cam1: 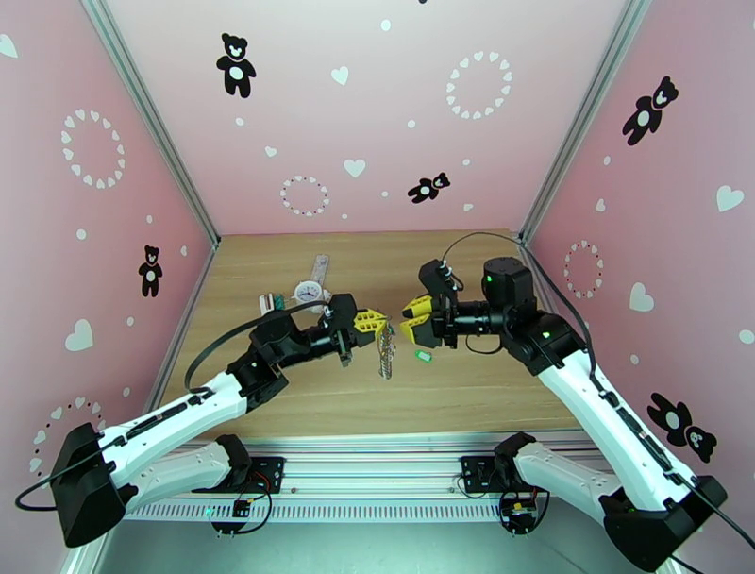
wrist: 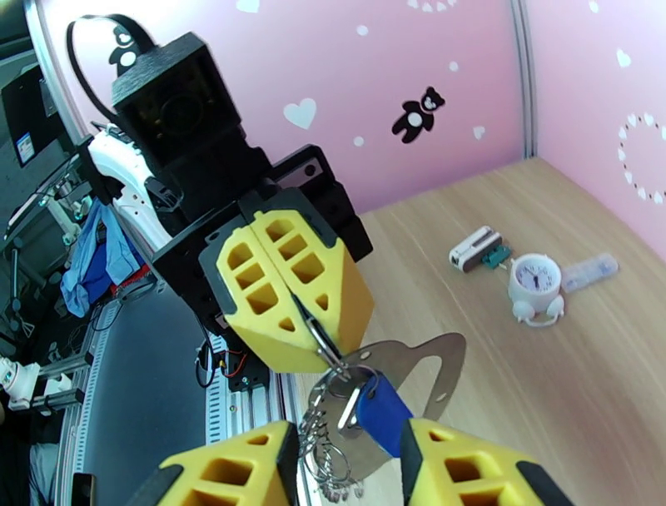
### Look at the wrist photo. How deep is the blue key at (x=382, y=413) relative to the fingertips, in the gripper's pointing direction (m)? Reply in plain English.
Around 0.021 m forward.

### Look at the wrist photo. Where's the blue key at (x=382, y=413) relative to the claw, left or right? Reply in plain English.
From what I can see, right.

